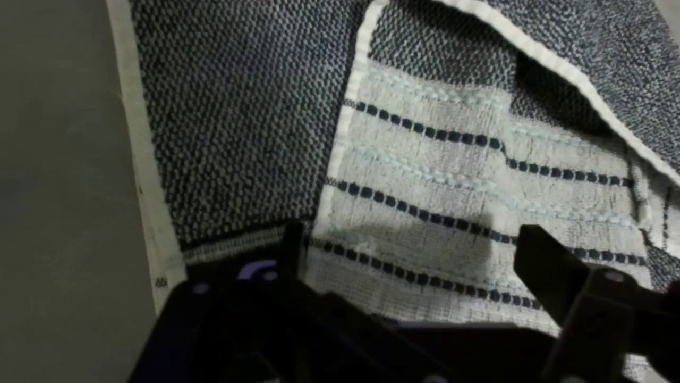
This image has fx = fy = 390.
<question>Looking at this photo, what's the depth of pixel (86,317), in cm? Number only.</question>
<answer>15.4</answer>
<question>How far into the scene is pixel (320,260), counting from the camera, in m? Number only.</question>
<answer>0.169</answer>
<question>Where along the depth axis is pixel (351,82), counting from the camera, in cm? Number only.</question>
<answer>19.0</answer>
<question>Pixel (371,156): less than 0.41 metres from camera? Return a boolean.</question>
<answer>True</answer>
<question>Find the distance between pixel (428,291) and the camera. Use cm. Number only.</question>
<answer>17.7</answer>
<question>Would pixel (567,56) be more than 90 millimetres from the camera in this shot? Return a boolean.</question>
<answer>True</answer>
